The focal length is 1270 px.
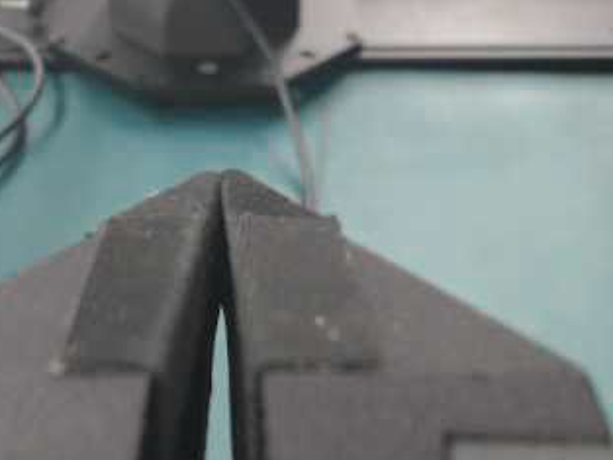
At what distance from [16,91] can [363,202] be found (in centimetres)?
25.5

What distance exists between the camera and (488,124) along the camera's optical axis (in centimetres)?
82.2

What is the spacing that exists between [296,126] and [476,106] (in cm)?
13.9

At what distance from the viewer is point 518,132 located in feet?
2.677

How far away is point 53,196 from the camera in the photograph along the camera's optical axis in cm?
71.8

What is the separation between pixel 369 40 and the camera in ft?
3.012

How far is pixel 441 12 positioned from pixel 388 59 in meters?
0.106

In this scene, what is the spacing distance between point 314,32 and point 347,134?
0.110m

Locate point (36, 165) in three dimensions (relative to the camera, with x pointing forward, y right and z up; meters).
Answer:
(0.747, -0.160, 0.038)

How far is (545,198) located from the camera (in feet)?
2.450

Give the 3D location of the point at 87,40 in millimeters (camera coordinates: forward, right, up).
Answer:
(847, -147, 128)

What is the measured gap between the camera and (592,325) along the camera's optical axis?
2.121 ft

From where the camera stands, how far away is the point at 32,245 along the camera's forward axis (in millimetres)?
674

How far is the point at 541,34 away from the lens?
3.097 ft

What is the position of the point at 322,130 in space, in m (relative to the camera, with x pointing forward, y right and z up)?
(0.801, 0.010, 0.063)

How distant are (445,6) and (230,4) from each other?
236 mm

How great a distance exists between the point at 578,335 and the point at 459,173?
0.158 m

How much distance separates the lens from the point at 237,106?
0.822m
